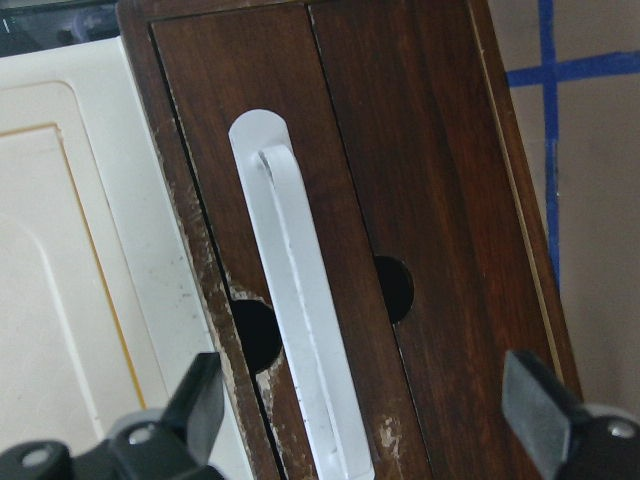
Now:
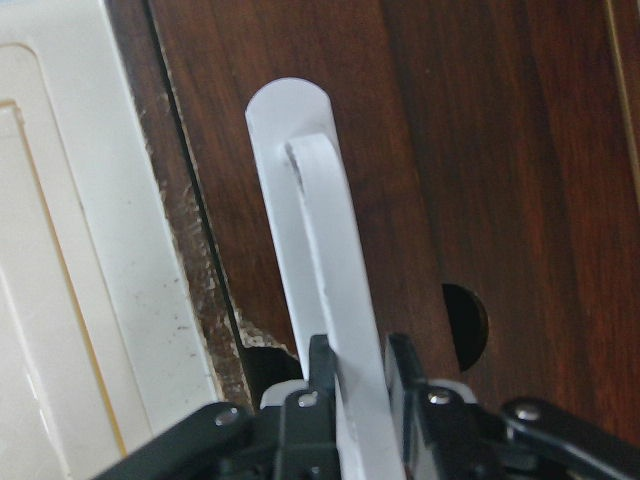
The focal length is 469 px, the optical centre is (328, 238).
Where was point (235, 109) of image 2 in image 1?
[222, 131]
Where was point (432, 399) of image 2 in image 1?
on the gripper
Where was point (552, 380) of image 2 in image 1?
[462, 326]
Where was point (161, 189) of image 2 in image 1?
[171, 188]
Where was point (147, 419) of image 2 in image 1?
[160, 372]
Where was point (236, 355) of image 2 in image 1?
[229, 312]
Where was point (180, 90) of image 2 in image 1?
[184, 118]
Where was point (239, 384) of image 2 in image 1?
[232, 335]
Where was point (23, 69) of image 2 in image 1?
[62, 101]
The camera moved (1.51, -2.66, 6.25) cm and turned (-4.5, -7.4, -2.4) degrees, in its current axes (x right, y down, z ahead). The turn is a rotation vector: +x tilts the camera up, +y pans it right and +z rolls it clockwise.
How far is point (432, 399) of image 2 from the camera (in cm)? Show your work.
In image 1: it moves with the camera, so can't triangulate
Depth ~ 10.9 cm
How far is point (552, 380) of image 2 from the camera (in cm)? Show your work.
In image 1: (462, 326)
Lens distortion: small
Without the rotation = (462, 326) rotated by (4.5, 7.4, 2.4) degrees = (525, 298)
Parallax in y = 298 - 380 = -82 px
Pixels from centre = 298 - 238 = 60 px
Depth = (focal length * move down - pixels from centre * move ahead) / parallax = (469 * (-2.66) - 60 * 6.25) / (-82) = (-1247.54 - 375) / (-82) = -1622.54 / (-82) = 19.8 cm
